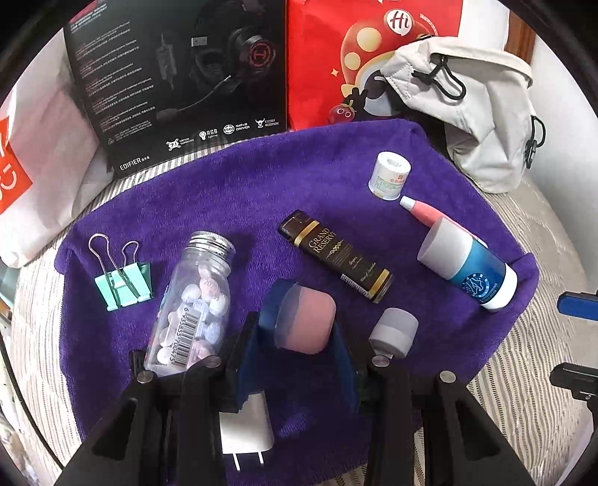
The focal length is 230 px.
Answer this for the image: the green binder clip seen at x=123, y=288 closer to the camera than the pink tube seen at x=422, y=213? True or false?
true
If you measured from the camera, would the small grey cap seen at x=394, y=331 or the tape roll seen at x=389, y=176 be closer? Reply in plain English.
The small grey cap is closer.
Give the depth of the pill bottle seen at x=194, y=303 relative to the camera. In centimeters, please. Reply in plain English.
That's 10.1 cm.
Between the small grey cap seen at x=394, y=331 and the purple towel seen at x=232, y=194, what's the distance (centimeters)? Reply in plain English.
14.9 cm
